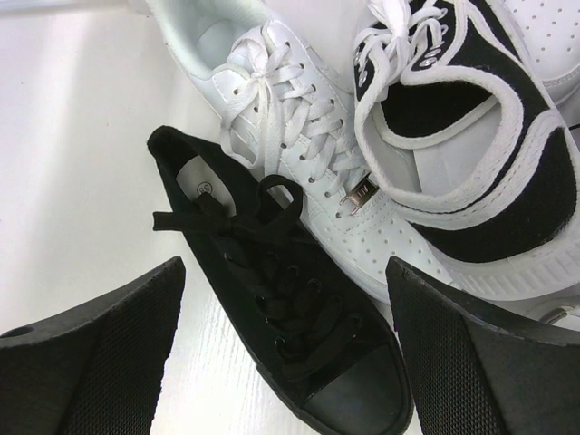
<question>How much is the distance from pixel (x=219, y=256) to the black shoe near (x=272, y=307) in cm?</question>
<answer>The distance separating pixel (x=219, y=256) and the black shoe near (x=272, y=307) is roughly 4.7 cm.</answer>
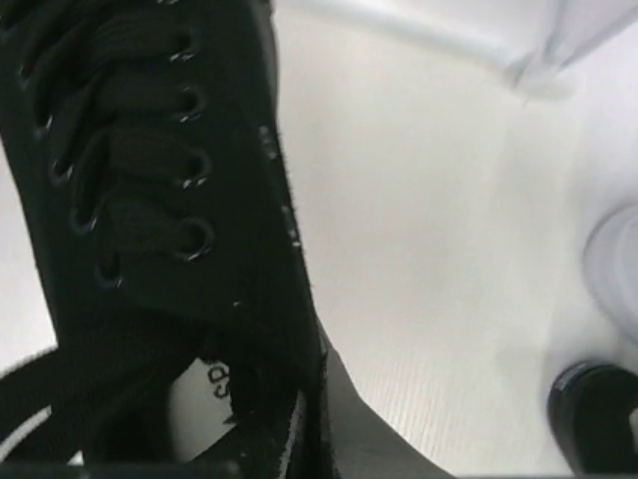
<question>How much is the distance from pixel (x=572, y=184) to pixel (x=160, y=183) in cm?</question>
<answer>The distance separating pixel (x=572, y=184) and pixel (x=160, y=183) is roughly 33.0 cm.</answer>
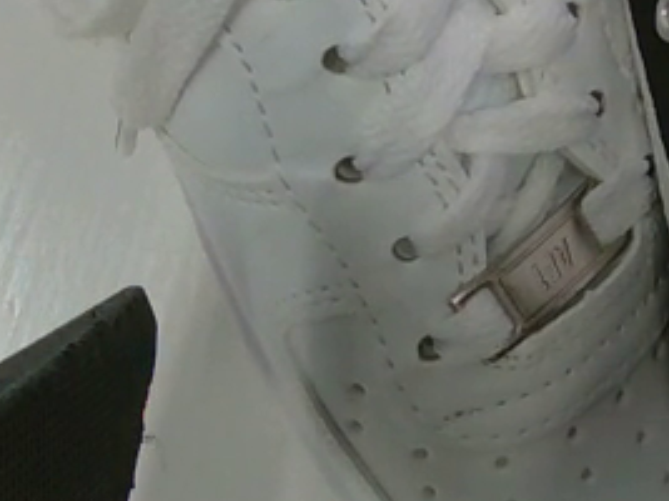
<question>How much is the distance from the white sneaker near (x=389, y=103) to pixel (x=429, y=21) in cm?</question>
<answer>The distance separating the white sneaker near (x=389, y=103) and pixel (x=429, y=21) is roughly 1.1 cm.</answer>
